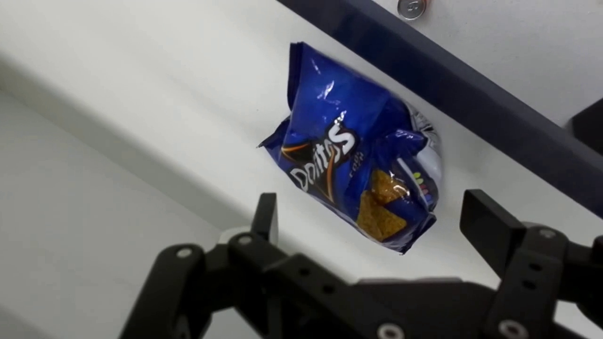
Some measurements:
Query: closer one? the surface at x=206, y=52 / the surface at x=220, y=178
Result: the surface at x=206, y=52
Query: closer one? the surface at x=529, y=309 / the surface at x=202, y=44
Result: the surface at x=529, y=309
Query: closer one? the surface at x=47, y=229 / the surface at x=177, y=253
Result: the surface at x=177, y=253
Query: What is the distance between the camera and the surface at x=411, y=179 in cm?
Result: 20.8 cm
Query: Please compute the straight-line distance between the surface at x=411, y=179 and the surface at x=177, y=253. [cm]
Result: 14.6 cm
